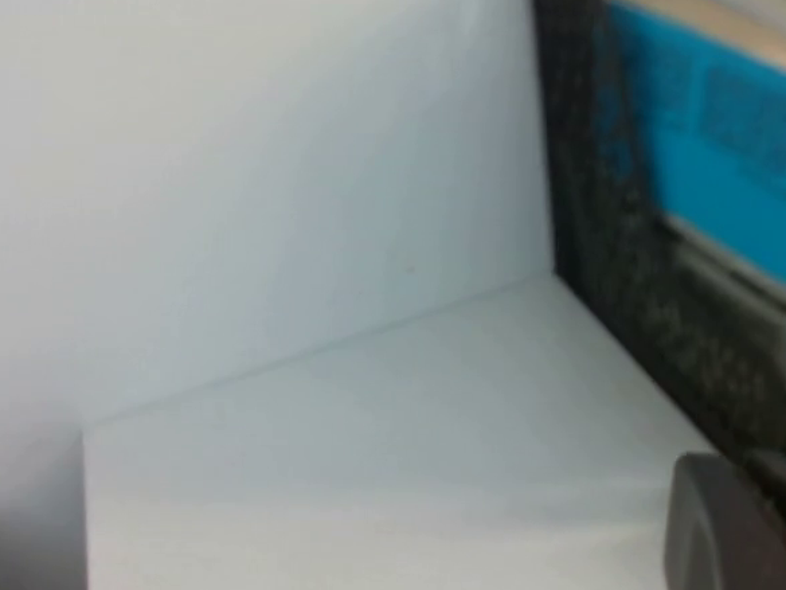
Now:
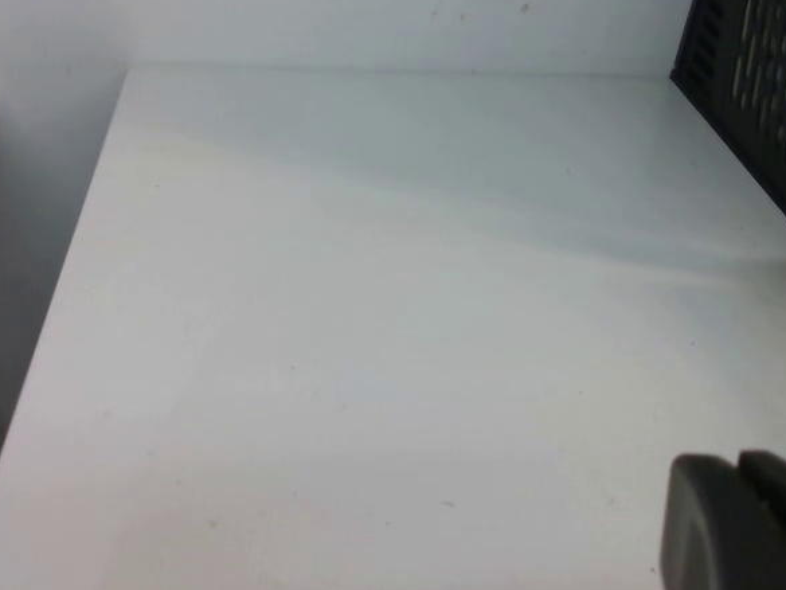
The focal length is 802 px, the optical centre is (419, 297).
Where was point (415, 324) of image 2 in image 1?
out of view
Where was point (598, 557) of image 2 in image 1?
out of view
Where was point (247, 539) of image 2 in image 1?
out of view
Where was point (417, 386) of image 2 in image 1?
out of view
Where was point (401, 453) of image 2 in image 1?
out of view
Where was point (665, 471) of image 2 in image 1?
out of view
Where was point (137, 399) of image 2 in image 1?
out of view
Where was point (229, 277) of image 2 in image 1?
out of view
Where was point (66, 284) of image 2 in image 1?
out of view
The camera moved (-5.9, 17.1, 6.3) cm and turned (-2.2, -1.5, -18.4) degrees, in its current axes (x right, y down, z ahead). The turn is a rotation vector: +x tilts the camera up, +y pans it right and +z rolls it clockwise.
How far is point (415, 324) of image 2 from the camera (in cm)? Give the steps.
Match in image 1: out of view, so can't triangulate
Estimated depth ~ 43.8 cm
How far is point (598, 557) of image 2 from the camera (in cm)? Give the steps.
Match in image 1: out of view, so can't triangulate
Estimated depth ~ 32.7 cm
